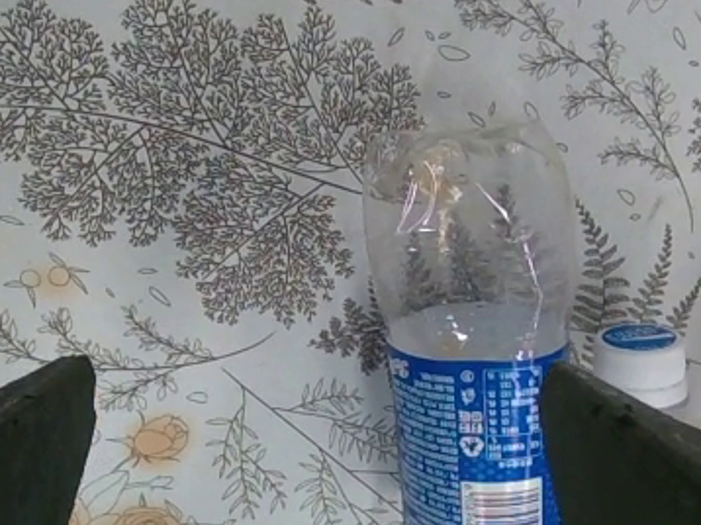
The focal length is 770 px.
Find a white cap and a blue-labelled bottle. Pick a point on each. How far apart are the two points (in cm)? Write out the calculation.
White cap: pixel (639, 357), depth ≈ 25.3 cm
Blue-labelled bottle: pixel (468, 212), depth ≈ 27.2 cm
Offset in the image plane ≈ 7.3 cm
Depth offset = 27.2 − 25.3 = 1.9 cm
Distance = √(offset in the image plane² + depth offset²) = √(7.3² + 1.9²) = 7.5 cm
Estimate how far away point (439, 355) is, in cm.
22.8
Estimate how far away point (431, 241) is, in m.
0.271
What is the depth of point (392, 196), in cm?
26.5
